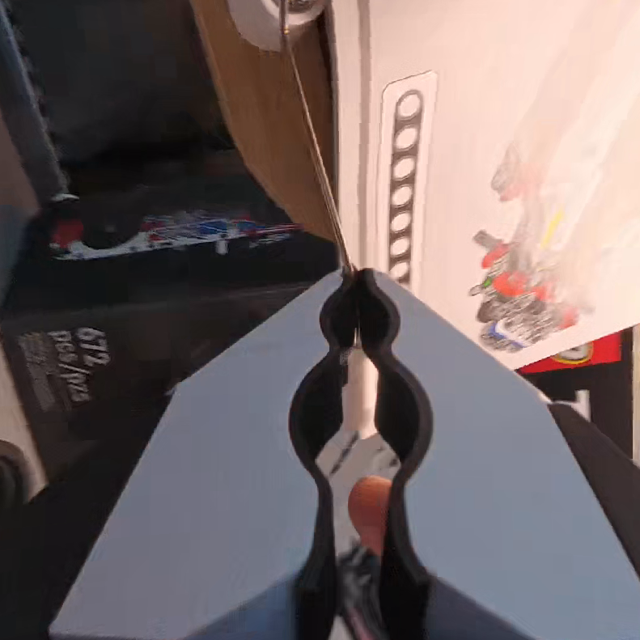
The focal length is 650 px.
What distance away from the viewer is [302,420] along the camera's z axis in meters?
0.094

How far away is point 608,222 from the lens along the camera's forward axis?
18.8 cm

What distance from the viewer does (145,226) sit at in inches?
11.61

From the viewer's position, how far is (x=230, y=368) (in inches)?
4.05

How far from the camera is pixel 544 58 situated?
0.461 feet

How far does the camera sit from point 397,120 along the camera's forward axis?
0.136m

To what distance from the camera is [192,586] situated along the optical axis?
69 millimetres

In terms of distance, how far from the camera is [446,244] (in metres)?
0.167

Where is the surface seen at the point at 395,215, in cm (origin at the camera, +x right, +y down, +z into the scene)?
(1.8, -2.4, 15.3)

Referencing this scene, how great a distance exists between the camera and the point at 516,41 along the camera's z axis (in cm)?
13.4
